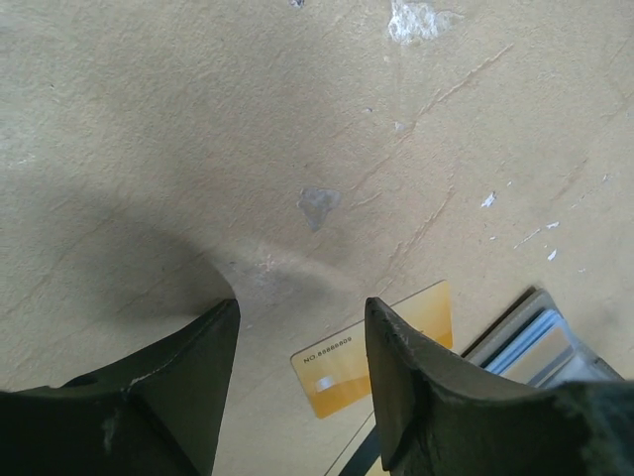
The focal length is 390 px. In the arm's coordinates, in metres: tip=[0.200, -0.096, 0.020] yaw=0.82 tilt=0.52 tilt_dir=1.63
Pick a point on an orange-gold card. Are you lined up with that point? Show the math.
Orange-gold card: pixel (331, 369)
Going straight down, the gripper lands at: (291, 290)
Gap right in the image ≈ 0.020 m
Gap up in the image ≈ -0.052 m
Image right, in the arm's axes = (cos(yaw), sin(yaw)) = (cos(0.82), sin(0.82)) = (0.682, 0.731)
Image up, in the arm's axes = (-sin(yaw), cos(yaw)) = (-0.731, 0.682)
Move = gap right · image right + gap up · image up = 0.020 · (0.682, 0.731) + (-0.052) · (-0.731, 0.682) = (0.052, -0.021) m
Goal = tip + move = (0.200, -0.096) + (0.052, -0.021) = (0.252, -0.117) m
Distance to move = √(0.052² + (-0.021)²) = 0.056 m
Lined up (within 0.02 m)? 0.056 ≥ 0.02, so no
